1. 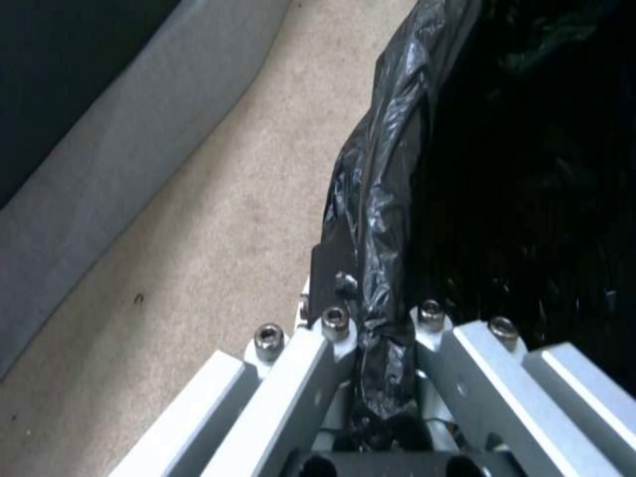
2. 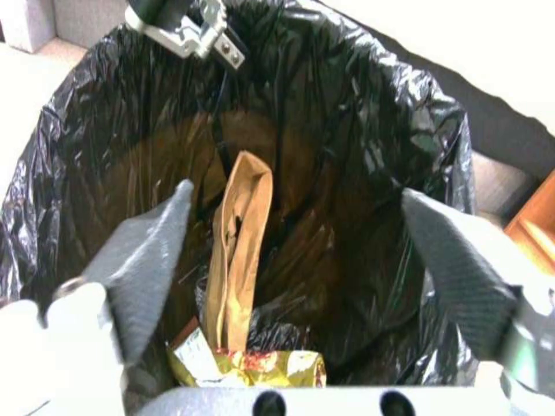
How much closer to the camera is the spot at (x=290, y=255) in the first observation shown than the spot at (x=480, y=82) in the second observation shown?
25.9 cm.

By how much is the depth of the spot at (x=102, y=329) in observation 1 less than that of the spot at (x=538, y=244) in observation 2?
47.6 cm.

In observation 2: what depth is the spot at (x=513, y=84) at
76.0 cm.

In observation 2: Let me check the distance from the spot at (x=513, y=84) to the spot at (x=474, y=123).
11.3 cm.

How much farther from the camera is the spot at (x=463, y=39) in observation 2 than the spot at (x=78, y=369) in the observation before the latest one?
20.3 cm.

